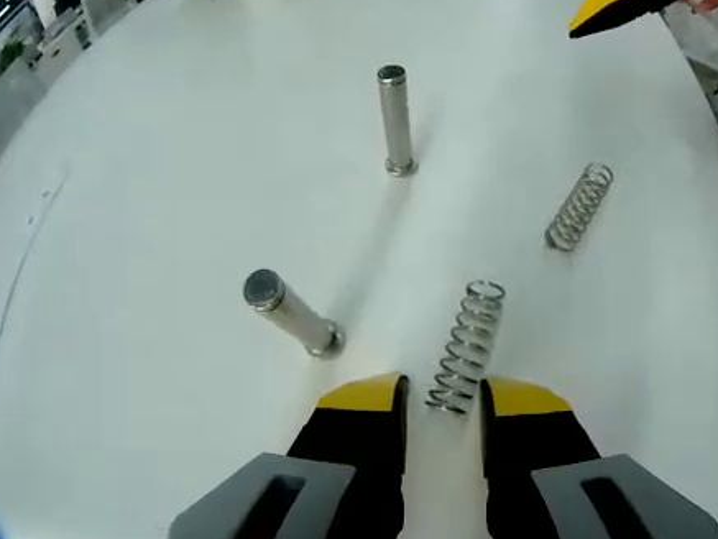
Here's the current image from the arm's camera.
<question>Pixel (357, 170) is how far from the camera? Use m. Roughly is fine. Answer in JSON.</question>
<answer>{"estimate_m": 0.18}</answer>
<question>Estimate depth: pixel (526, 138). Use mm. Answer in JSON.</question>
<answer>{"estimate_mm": 167}</answer>
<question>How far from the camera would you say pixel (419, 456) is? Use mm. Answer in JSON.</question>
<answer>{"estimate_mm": 117}</answer>
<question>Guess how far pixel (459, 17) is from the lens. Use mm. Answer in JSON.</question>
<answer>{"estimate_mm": 239}</answer>
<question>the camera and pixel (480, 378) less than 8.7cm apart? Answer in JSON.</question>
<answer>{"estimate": false}</answer>
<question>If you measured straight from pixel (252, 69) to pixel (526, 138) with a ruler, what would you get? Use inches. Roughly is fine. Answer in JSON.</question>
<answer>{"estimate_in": 9}</answer>
